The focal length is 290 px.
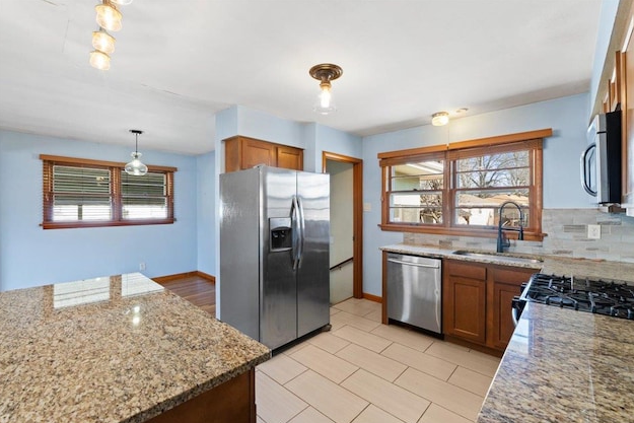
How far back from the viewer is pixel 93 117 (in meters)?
3.28

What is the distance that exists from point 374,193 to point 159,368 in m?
3.51

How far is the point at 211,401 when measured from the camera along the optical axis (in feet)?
2.74

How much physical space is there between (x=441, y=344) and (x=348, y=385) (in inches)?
46.0

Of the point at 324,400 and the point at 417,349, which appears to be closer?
the point at 324,400

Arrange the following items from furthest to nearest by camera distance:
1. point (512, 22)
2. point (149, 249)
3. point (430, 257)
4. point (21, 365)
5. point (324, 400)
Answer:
point (149, 249) > point (430, 257) > point (324, 400) > point (512, 22) > point (21, 365)

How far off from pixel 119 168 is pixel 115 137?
724 millimetres

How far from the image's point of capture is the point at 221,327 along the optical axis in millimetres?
1118

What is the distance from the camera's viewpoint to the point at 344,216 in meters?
4.48

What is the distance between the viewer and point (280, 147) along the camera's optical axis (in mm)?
3294

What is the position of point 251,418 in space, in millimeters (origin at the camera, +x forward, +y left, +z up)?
(937, 216, -679)

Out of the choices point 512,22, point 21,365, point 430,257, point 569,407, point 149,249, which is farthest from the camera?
point 149,249

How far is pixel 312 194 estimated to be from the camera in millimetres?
2978

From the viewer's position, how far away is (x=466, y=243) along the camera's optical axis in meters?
3.21

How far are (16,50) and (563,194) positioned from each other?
4413 mm

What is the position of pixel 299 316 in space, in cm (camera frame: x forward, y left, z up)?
(283, 17, -105)

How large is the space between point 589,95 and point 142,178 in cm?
603

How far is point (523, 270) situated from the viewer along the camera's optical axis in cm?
236

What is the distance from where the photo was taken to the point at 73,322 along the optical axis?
3.80ft

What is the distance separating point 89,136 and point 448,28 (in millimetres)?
4730

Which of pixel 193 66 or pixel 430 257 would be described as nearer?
pixel 193 66

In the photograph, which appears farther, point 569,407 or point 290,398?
point 290,398

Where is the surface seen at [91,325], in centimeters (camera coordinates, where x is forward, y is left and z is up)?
(113, 88, -45)
